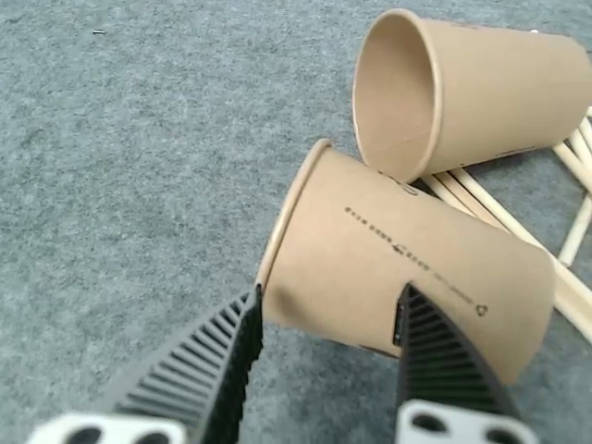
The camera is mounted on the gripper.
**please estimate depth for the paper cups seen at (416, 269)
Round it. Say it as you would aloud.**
twelve centimetres

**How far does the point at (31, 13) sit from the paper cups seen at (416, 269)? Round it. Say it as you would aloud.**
thirty-two centimetres

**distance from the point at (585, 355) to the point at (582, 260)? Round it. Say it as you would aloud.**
four centimetres

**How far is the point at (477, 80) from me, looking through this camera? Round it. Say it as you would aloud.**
sixteen centimetres

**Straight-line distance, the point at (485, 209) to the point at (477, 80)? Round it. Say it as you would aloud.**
six centimetres

